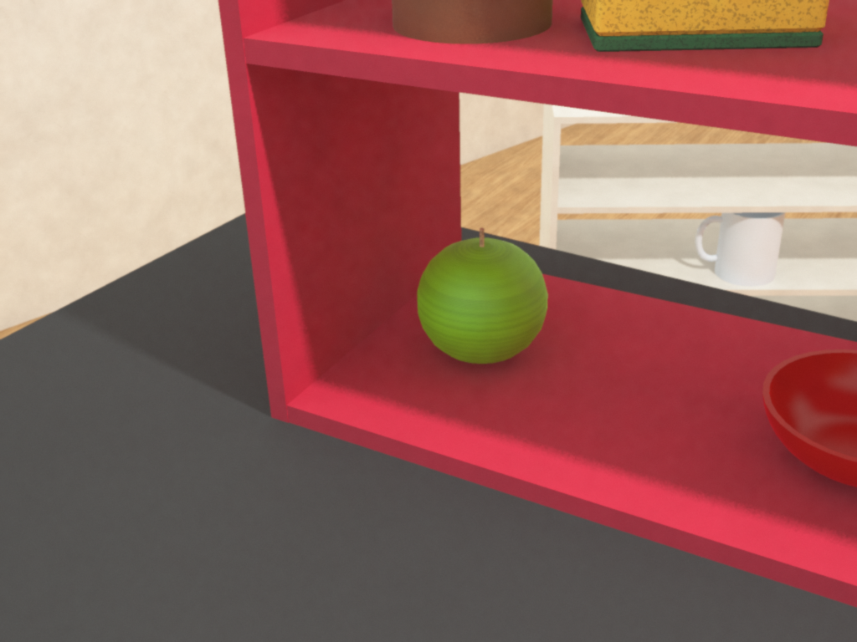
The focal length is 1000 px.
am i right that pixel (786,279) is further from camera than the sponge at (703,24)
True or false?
true
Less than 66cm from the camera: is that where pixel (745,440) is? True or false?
true
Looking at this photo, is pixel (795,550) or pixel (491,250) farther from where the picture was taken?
pixel (491,250)
